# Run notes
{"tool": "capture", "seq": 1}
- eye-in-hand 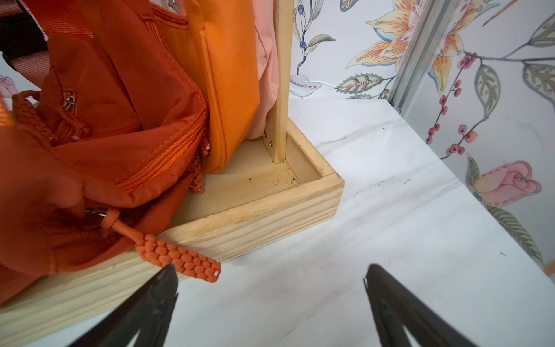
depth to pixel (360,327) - 14.7 centimetres
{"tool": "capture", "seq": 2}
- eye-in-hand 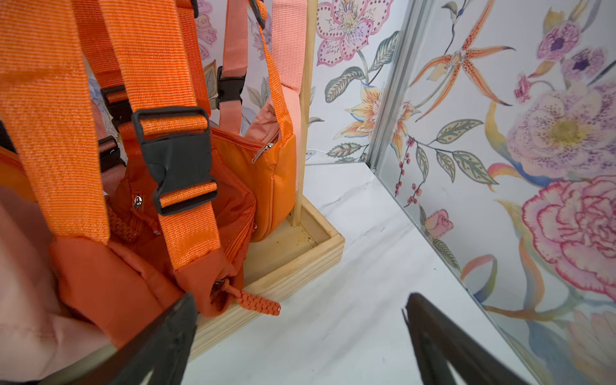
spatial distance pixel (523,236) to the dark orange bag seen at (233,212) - 41.2 centimetres
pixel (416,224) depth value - 50.2 centimetres
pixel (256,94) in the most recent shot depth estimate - 50.4 centimetres
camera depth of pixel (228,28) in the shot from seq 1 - 13.9 centimetres
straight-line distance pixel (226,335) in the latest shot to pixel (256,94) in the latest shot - 44.0 centimetres
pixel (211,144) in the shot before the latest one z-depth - 18.8 centimetres
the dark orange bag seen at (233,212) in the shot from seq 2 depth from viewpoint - 29.9 centimetres
